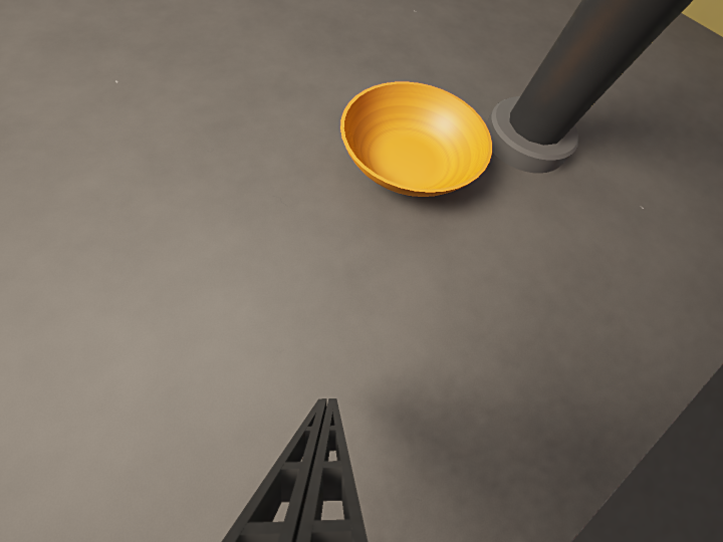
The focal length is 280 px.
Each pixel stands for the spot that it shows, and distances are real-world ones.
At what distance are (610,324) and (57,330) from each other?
1.289 ft

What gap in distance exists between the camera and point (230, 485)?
0.16 meters

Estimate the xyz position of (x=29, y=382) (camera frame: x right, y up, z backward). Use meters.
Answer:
(-0.199, -0.067, -0.167)

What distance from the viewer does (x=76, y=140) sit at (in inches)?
9.58

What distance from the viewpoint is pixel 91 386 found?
0.17 m

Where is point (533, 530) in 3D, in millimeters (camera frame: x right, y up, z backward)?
(99, -149, -160)

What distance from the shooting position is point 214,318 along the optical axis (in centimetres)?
19.2

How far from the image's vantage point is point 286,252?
21.8 cm

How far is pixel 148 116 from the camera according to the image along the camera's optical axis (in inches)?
10.30

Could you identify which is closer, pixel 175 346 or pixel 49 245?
pixel 175 346

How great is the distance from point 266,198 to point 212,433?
0.570 feet

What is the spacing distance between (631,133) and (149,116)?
511 millimetres

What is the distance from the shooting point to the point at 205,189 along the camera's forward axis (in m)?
0.23

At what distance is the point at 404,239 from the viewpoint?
0.23 metres

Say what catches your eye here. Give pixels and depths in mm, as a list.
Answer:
- bowl (416, 139): 276 mm

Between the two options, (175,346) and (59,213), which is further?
(59,213)

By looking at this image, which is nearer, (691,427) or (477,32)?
(477,32)

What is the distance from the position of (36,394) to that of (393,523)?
221 mm
